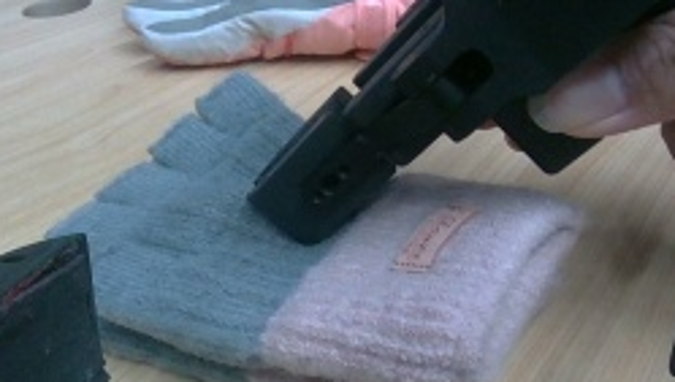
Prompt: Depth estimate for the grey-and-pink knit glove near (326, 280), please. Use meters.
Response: approximately 0.147 meters

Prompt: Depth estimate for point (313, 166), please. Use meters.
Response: approximately 0.154 meters

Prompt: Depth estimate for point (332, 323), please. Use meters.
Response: approximately 0.133 meters

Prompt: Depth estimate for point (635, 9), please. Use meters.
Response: approximately 0.113 meters

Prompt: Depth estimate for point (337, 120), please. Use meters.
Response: approximately 0.150 meters

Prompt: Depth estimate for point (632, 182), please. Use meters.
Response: approximately 0.228 meters

